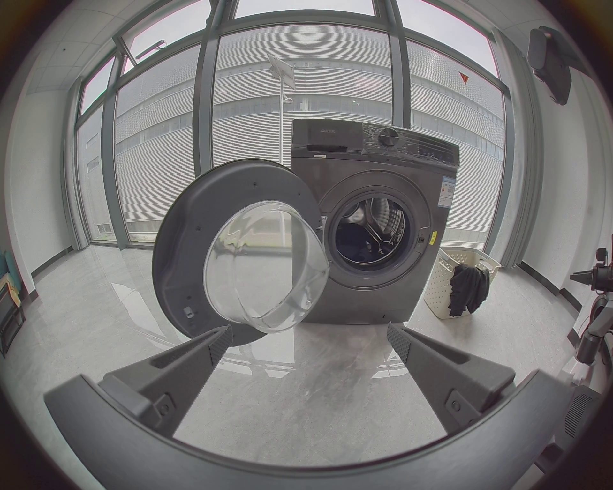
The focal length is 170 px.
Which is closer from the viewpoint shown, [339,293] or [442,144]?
[442,144]

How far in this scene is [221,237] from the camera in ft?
0.885

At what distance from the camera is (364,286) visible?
652 millimetres

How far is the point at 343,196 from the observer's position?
20.39 inches

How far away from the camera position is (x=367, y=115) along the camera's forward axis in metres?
0.985

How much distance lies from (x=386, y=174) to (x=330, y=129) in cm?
22.6

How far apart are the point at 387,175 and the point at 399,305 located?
577 mm

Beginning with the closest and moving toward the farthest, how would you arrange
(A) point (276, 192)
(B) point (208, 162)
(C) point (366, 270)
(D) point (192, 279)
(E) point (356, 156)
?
1. (D) point (192, 279)
2. (A) point (276, 192)
3. (E) point (356, 156)
4. (C) point (366, 270)
5. (B) point (208, 162)

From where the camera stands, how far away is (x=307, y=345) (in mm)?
655

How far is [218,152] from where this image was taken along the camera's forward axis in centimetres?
113.9

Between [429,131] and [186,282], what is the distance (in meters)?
1.750

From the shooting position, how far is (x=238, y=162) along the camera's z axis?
0.861 feet

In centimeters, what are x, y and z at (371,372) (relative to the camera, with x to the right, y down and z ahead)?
(25.9, 51.0, 52.7)

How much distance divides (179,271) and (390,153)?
606 mm

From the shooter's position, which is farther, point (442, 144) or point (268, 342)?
point (268, 342)

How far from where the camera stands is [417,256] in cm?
58.2

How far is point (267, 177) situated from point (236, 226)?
0.113 metres

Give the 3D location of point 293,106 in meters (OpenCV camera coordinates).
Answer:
(-0.095, -1.014, 0.993)

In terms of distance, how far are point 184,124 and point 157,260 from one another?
1.438 m

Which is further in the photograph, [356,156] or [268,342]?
[268,342]

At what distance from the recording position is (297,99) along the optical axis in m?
0.969

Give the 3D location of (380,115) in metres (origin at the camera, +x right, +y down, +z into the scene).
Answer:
(0.555, -0.962, 0.973)

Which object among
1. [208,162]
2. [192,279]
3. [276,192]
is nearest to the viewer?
[192,279]
